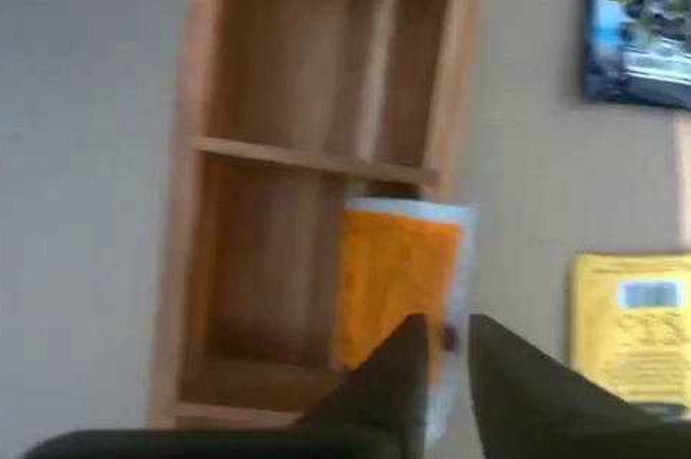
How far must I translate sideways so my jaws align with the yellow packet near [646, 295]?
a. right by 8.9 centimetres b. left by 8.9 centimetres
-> a. right by 8.9 centimetres
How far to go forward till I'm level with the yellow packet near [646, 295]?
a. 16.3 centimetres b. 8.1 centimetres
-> b. 8.1 centimetres
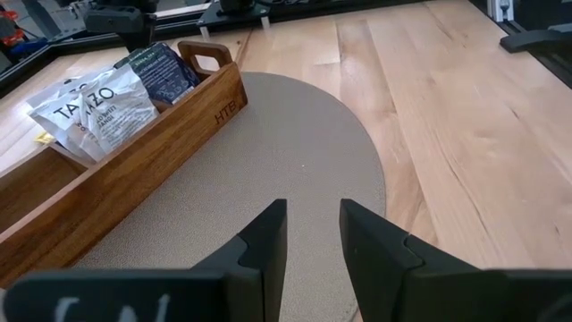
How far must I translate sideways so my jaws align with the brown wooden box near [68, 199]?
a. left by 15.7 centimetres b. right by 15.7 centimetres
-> a. left by 15.7 centimetres
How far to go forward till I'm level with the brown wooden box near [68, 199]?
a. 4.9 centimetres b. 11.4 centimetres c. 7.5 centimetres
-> c. 7.5 centimetres
